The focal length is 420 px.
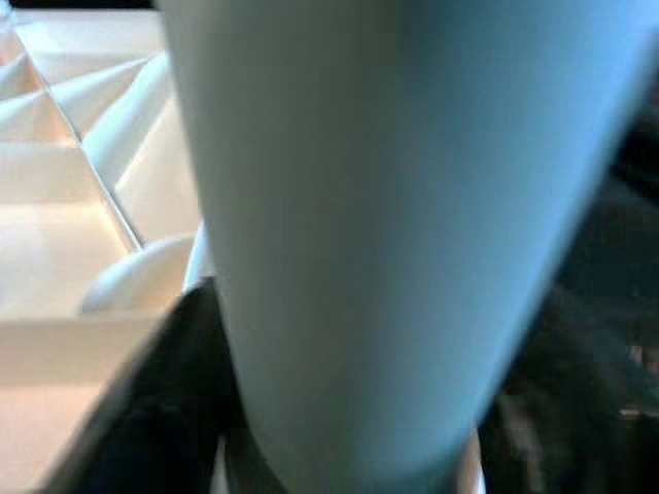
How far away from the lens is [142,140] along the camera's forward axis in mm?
247

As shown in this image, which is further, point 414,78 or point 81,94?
point 81,94

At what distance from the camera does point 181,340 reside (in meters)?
0.063

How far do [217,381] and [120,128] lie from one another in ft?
0.750

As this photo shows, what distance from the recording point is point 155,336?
0.214 ft

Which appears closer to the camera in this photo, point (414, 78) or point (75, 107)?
point (414, 78)

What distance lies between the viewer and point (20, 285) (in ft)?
0.543

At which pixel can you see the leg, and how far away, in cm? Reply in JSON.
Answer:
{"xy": [381, 205], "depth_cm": 4.5}

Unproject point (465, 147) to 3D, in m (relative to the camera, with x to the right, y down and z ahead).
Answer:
(0.014, -0.010, 0.042)

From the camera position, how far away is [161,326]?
2.66 inches

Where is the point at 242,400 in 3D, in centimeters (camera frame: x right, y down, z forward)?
(-1.4, 2.4, 6.4)

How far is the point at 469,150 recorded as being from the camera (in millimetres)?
42

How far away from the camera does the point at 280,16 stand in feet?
0.127

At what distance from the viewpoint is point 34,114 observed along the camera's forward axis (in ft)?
0.791

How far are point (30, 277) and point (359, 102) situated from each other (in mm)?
183

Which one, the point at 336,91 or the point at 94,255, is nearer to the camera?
the point at 336,91

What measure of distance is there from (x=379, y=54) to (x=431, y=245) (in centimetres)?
2.1

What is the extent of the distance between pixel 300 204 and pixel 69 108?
0.272m
